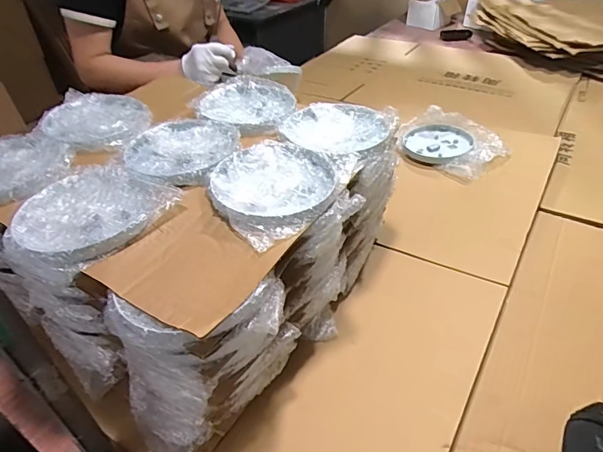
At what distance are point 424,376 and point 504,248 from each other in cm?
26.2

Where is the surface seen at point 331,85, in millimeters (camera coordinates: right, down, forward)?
(81, -376, 1125)

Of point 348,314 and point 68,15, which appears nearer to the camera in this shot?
point 348,314

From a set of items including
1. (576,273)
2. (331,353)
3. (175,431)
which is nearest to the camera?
(175,431)

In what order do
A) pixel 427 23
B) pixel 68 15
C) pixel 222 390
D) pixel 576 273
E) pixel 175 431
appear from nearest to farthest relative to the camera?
pixel 222 390, pixel 175 431, pixel 576 273, pixel 68 15, pixel 427 23

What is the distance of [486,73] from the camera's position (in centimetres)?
115.5

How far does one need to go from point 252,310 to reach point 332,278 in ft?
0.527

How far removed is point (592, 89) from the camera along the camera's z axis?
1076 millimetres

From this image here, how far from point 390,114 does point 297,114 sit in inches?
4.99

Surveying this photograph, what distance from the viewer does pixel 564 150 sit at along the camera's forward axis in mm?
867

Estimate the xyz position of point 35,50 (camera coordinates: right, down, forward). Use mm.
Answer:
(-1371, -908, 2171)

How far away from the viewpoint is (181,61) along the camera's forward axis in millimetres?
905

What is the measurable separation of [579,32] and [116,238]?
4.562 ft

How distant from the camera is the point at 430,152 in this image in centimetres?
83.6

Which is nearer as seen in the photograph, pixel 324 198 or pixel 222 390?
pixel 222 390

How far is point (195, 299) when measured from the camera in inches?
14.13

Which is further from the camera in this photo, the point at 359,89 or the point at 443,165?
the point at 359,89

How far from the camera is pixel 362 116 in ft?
1.901

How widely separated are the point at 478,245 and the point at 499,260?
0.040m

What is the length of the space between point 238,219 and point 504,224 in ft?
1.508

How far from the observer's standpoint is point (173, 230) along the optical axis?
1.406 ft

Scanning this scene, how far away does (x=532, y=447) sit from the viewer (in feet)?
1.444

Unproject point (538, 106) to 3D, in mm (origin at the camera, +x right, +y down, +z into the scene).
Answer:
(560, -283, 994)
